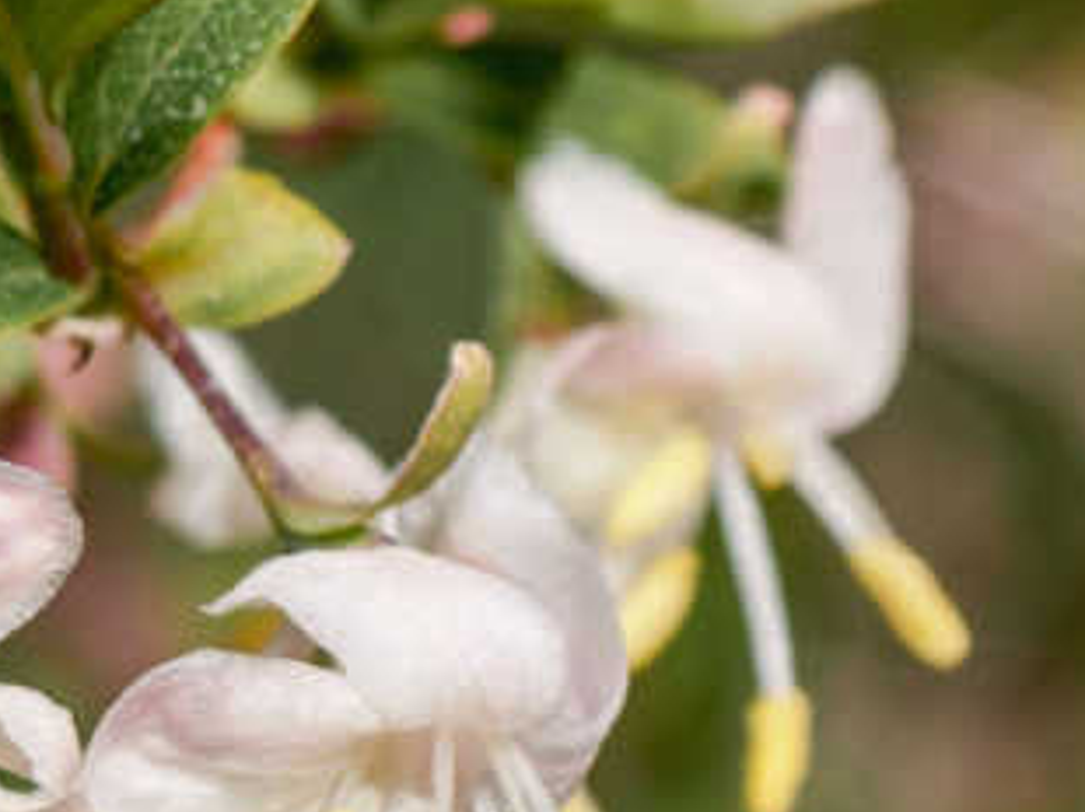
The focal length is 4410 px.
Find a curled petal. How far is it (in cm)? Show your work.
Pixel: (421, 635)
Edge pixels: (253, 572), (565, 691)
Apparent size = sqrt((565 - 253)**2 + (691 - 572)**2) = 334 px
Physical size ~ 1.2 cm
Distance = focal length * physical size / apparent size = 4410 * 1.2 / 334 = 15.8 cm
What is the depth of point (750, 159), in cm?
18.2
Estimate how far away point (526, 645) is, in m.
0.159
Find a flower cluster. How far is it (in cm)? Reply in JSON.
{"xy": [225, 743], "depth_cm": 15.8}
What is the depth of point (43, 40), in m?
0.158
